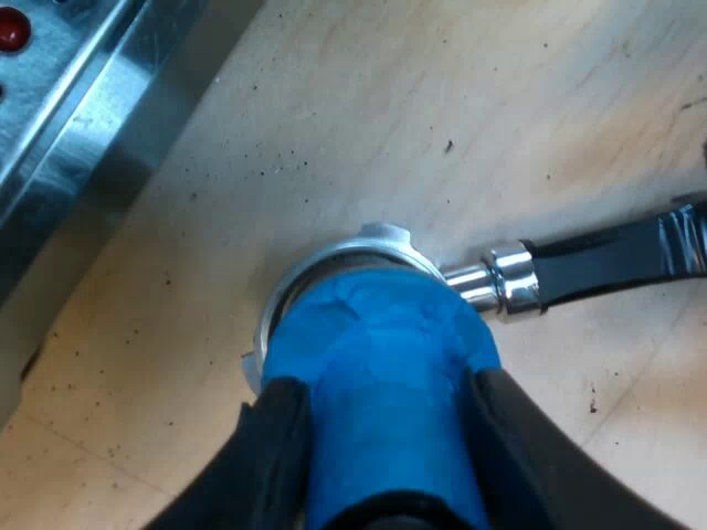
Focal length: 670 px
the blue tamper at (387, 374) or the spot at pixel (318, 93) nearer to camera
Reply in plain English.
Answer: Looks like the blue tamper at (387, 374).
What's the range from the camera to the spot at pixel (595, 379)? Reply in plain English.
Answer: I'd say 238 millimeters.
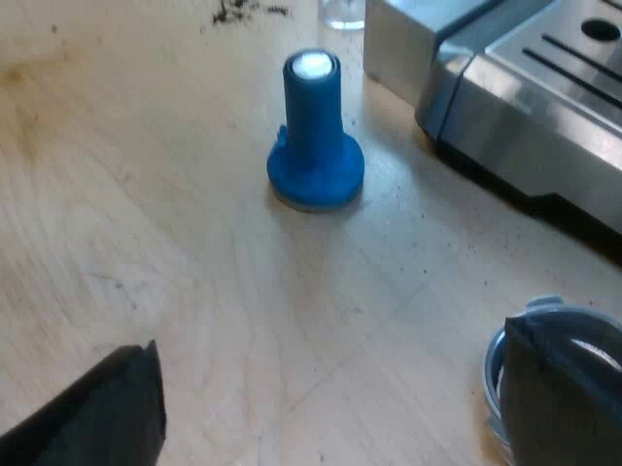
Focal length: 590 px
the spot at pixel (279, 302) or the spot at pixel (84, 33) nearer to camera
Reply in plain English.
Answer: Looks like the spot at pixel (279, 302).
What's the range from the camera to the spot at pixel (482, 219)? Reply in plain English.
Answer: I'd say 298 millimeters.
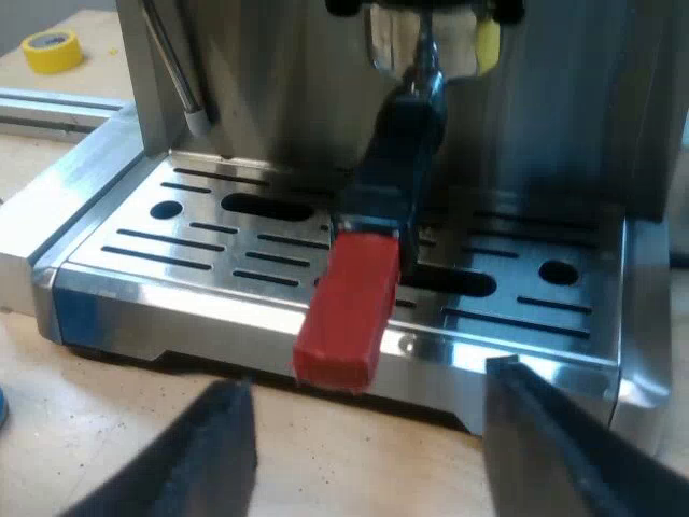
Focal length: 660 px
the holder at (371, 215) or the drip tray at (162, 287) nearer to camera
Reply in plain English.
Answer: Looks like the holder.
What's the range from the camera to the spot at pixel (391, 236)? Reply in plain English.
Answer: I'd say 200 millimeters.
